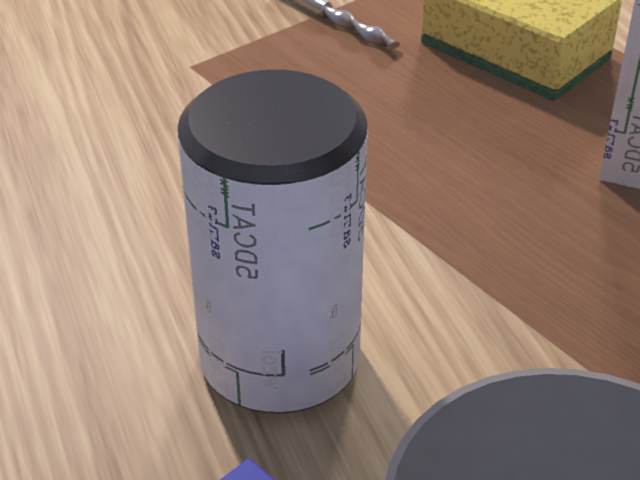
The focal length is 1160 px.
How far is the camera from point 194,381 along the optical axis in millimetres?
470

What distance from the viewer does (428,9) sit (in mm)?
650

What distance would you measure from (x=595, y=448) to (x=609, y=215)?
157mm

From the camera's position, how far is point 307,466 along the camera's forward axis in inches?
17.24

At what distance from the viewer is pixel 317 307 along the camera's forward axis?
0.42m

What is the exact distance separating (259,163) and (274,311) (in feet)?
0.21

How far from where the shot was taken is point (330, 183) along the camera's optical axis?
387 mm

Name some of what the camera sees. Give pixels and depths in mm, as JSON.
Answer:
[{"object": "sponge", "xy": [525, 38], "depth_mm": 614}, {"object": "can", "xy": [275, 236], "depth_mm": 393}]

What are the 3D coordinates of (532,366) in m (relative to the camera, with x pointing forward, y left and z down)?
(0.477, -0.087, 0.052)

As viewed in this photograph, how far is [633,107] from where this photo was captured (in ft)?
1.77

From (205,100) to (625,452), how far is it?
19.8cm

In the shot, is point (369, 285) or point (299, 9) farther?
point (299, 9)

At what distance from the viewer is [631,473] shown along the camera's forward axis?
1.378 ft

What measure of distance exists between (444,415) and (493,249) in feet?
0.45

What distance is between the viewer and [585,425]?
426 mm

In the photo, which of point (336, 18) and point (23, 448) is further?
point (336, 18)

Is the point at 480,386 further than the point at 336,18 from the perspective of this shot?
No

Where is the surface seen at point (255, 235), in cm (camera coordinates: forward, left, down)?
(39.3, 2.2, -0.2)
